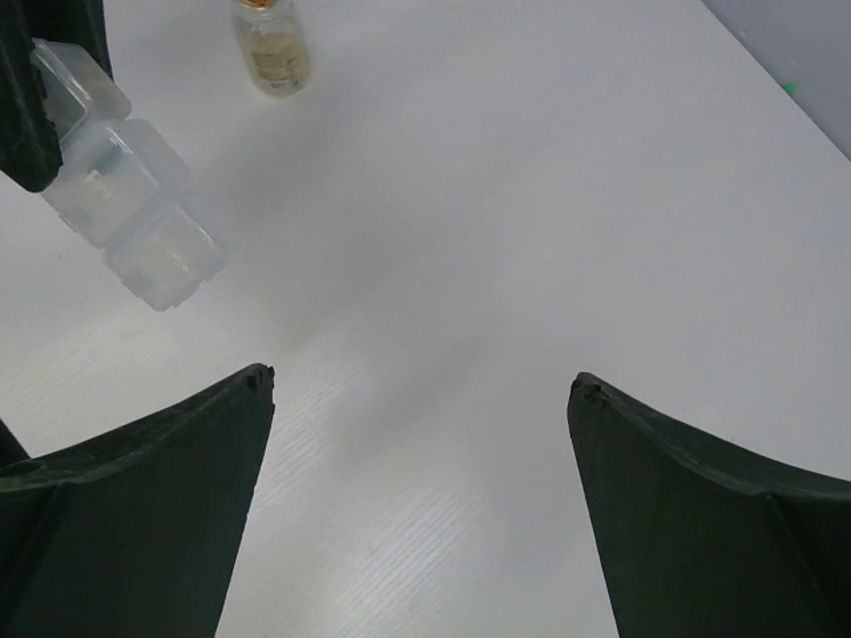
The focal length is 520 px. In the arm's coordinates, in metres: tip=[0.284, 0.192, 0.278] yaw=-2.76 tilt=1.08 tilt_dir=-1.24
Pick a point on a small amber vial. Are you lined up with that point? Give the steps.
Small amber vial: pixel (267, 25)
Going straight down, the gripper lands at: (385, 409)
Gap right in the image ~ -0.092 m
Gap up in the image ~ 0.259 m
Image right, in the arm's axes = (cos(yaw), sin(yaw)) = (cos(-2.76), sin(-2.76)) = (-0.928, -0.372)
Image up, in the arm's axes = (-sin(yaw), cos(yaw)) = (0.372, -0.928)
Move = gap right * image right + gap up * image up = -0.092 * (-0.928, -0.372) + 0.259 * (0.372, -0.928) = (0.182, -0.206) m
New position = tip + move = (0.284, 0.192) + (0.182, -0.206) = (0.466, -0.014) m
Length of the move = sqrt(0.182**2 + (-0.206)**2) = 0.275 m
Lined up (within 0.02 m)? 0.275 >= 0.02, so no
